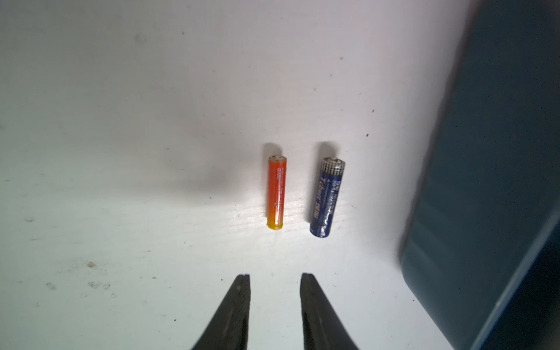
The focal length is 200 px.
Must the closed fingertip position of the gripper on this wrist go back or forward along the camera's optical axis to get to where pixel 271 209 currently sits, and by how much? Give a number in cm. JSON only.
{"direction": "forward", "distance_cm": 2.2}

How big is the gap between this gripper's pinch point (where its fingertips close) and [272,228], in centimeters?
3.2

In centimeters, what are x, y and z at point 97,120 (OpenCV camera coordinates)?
(-8.5, -2.3, 9.3)

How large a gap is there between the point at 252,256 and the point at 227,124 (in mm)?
86

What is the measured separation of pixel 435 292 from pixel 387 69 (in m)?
0.13

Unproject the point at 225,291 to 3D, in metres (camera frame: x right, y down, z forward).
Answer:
(-0.038, 0.082, 0.145)

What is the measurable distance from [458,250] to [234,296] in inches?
4.80

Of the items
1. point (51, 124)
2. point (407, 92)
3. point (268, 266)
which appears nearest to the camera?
point (51, 124)

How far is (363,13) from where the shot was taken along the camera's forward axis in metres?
0.10

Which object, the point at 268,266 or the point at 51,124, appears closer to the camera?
the point at 51,124

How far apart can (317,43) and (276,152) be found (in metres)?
0.06

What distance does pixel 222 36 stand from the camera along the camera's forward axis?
89 mm

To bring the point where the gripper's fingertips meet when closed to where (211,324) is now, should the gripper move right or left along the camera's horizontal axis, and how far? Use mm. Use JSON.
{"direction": "left", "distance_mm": 22}

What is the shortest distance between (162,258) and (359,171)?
0.448 feet

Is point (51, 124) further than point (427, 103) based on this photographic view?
No

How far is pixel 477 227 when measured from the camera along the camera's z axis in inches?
3.88

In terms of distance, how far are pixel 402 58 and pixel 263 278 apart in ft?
0.52

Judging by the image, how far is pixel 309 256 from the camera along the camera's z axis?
0.481 feet

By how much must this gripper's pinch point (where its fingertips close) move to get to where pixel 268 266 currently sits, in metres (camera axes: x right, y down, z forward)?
(-0.007, 0.013, 0.048)

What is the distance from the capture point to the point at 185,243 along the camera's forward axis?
4.89 inches

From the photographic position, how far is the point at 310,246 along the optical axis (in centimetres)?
14.3

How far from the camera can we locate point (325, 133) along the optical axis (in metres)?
0.11

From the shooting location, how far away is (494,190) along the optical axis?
0.09 meters

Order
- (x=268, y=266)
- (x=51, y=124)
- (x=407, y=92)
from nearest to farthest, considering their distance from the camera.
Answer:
(x=51, y=124)
(x=407, y=92)
(x=268, y=266)

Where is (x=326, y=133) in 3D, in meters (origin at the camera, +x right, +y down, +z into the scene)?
(0.029, -0.021, 0.114)

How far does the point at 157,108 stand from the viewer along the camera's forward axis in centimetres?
9.5
